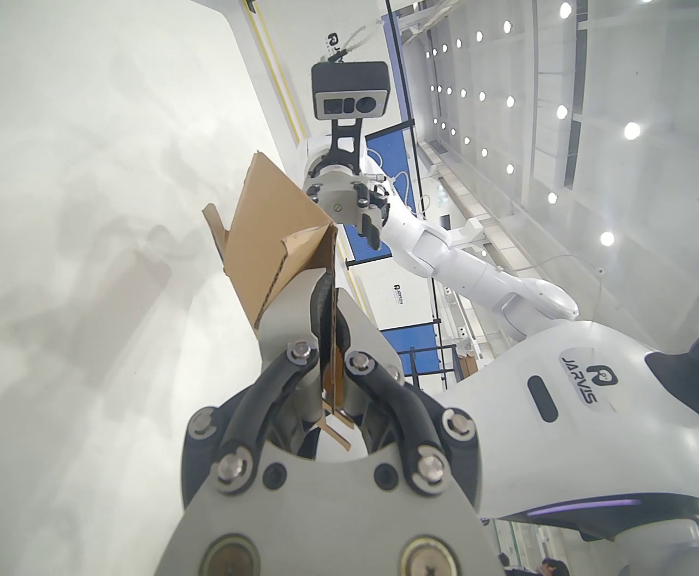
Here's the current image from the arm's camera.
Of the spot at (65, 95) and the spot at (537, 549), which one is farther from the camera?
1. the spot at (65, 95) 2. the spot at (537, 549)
2
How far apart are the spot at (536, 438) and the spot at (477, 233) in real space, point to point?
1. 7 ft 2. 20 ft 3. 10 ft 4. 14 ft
2
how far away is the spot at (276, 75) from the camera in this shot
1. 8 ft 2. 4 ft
1
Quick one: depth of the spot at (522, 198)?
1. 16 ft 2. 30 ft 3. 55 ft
1
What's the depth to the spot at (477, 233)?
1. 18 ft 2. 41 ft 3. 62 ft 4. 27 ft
1
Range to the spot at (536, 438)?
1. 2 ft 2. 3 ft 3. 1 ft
3
